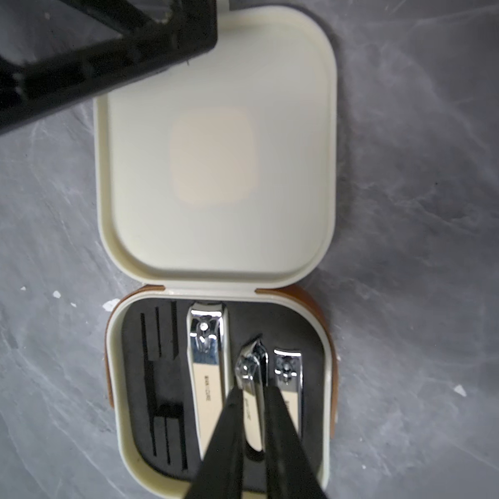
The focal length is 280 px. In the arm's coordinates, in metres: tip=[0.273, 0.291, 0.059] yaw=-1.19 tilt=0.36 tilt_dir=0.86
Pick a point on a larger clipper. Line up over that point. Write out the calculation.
Larger clipper: at (207, 359)
Going straight down, the gripper lands at: (253, 354)
Error right in the image: about -0.020 m
Error up in the image: about -0.003 m
Image right, in the arm's axes = (cos(yaw), sin(yaw)) = (cos(-1.19), sin(-1.19)) = (0.372, -0.928)
Image up, in the arm's axes = (-sin(yaw), cos(yaw)) = (0.928, 0.372)
Move = error right * image right + error up * image up = -0.020 * (0.372, -0.928) + (-0.003) * (0.928, 0.372) = (-0.010, 0.017) m
Target = tip + move = (0.273, 0.291) + (-0.010, 0.017) = (0.263, 0.308) m
Length of the move = sqrt((-0.010)^2 + 0.017^2) = 0.01972 m
Lined up to begin with (within 0.02 m)? 0.01972 < 0.02, so yes
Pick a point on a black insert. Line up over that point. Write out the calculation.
Black insert: at (163, 379)
Going straight down, the gripper lands at: (253, 354)
Error right in the image: about -0.045 m
Error up in the image: about -0.019 m
Image right, in the arm's axes = (cos(yaw), sin(yaw)) = (cos(-1.19), sin(-1.19)) = (0.372, -0.928)
Image up, in the arm's axes = (-sin(yaw), cos(yaw)) = (0.928, 0.372)
Move = error right * image right + error up * image up = -0.045 * (0.372, -0.928) + (-0.019) * (0.928, 0.372) = (-0.034, 0.035) m
Target = tip + move = (0.273, 0.291) + (-0.034, 0.035) = (0.239, 0.326) m
Length of the move = sqrt((-0.034)^2 + 0.035^2) = 0.049 m
Lined up to begin with (within 0.02 m)? 0.049 >= 0.02, so no
